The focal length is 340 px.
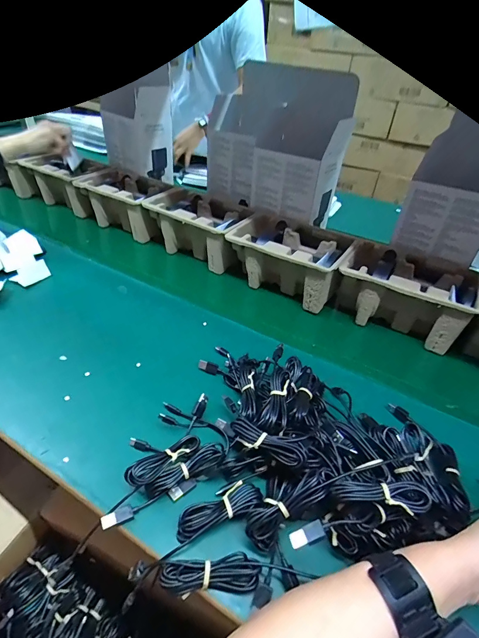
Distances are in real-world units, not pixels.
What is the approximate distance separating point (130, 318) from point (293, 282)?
1.037 ft

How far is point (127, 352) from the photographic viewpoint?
0.542 m

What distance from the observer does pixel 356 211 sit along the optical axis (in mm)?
1049

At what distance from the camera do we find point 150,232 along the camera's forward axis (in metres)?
0.810

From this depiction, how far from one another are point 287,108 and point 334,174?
7.09 inches

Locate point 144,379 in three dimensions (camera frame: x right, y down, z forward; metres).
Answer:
(-0.141, 0.090, 0.509)

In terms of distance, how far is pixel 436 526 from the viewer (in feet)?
1.176

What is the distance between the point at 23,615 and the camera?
51.3cm

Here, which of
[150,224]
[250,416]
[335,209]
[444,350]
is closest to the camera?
[250,416]

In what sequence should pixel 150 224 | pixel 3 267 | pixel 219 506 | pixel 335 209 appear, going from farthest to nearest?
pixel 335 209 → pixel 150 224 → pixel 3 267 → pixel 219 506

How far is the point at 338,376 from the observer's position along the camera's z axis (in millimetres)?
528

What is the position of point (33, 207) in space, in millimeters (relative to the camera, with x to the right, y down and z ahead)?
(-613, -331, 1015)

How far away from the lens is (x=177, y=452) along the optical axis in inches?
15.14

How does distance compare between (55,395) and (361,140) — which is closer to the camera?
(55,395)

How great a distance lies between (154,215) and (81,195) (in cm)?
24.6

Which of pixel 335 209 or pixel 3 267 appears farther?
pixel 335 209

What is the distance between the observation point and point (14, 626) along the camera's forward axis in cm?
51.0

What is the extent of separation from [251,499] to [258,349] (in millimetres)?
237

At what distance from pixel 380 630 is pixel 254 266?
0.547 m

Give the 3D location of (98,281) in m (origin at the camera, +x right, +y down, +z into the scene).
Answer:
(-0.285, -0.076, 0.692)

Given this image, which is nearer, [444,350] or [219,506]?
[219,506]

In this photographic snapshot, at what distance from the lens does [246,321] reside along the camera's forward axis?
74.1 cm

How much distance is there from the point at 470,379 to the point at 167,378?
1.646 ft
